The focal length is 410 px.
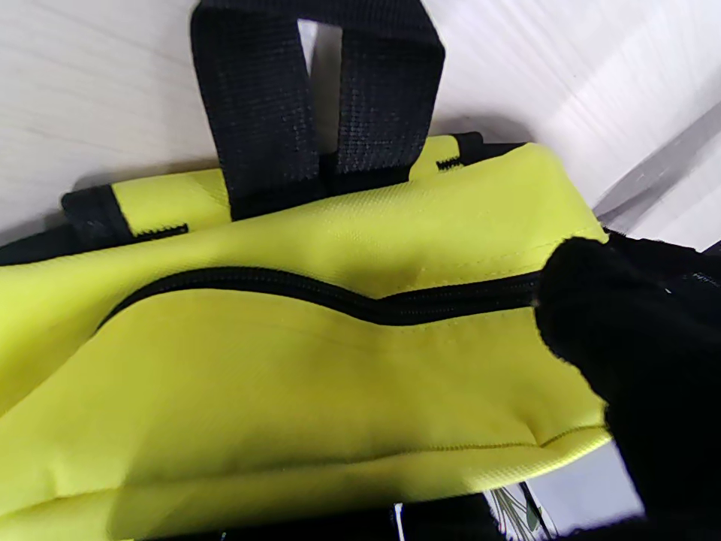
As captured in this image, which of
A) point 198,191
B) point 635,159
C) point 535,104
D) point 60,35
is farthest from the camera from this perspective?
point 635,159

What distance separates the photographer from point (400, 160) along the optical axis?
11.2 centimetres

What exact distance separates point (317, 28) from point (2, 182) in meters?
0.08

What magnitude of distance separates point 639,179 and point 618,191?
0.053ft

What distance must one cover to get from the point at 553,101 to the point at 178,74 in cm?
13.6

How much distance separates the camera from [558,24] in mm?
128

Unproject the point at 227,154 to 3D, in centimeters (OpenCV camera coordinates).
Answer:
(-3.2, -2.8, 10.2)

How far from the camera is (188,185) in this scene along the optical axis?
11.1cm

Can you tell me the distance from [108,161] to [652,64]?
0.20m

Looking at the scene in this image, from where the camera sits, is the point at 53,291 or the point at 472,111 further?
the point at 472,111

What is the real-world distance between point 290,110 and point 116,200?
0.05m

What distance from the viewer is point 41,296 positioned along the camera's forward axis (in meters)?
0.09

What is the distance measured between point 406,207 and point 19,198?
96mm

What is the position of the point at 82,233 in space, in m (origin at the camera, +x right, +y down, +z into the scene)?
(-0.069, -0.009, 0.104)

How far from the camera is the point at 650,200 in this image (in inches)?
12.12

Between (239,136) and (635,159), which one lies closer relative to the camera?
(239,136)

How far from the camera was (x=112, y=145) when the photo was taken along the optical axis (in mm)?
102

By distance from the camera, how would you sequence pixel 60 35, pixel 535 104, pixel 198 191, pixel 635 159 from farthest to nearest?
pixel 635 159, pixel 535 104, pixel 198 191, pixel 60 35

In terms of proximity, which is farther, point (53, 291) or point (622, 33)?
point (622, 33)

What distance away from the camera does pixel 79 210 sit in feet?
0.34

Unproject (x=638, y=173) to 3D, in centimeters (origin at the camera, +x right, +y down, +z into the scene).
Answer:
(17.8, -6.2, 25.3)

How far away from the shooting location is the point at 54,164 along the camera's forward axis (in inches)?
3.92

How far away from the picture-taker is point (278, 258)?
0.10 metres
